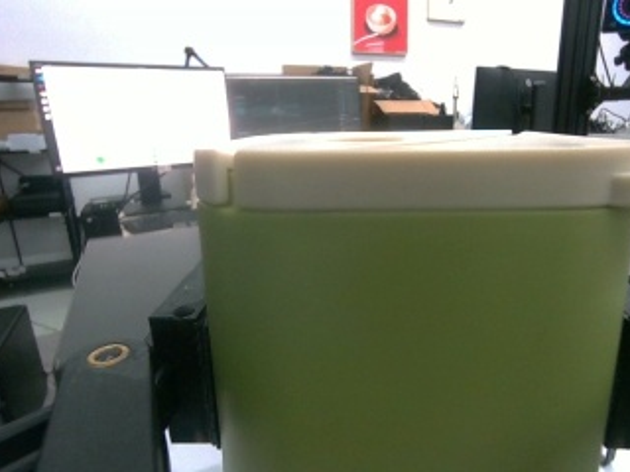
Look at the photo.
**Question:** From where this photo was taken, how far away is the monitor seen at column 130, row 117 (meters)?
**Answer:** approximately 1.51 m

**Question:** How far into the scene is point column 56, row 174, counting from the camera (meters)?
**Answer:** approximately 1.44 m

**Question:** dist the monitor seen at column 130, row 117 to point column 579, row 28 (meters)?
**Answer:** approximately 1.46 m

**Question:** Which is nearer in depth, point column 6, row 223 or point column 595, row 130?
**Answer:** point column 595, row 130

